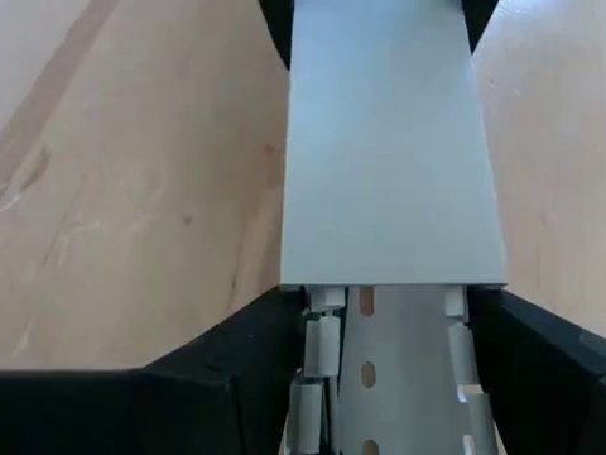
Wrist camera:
Depth to the surface at [498, 142], please. (in cm) No need to be exact. Answer in JSON. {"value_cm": 16}
How far does the camera sit from the surface at [330, 367]? (in cm) No need to be exact. Answer in JSON. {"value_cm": 8}
Measure the surface at [6, 321] to the surface at [13, 156], straight line. (in cm) No need to be exact. Answer in JSON. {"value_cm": 6}
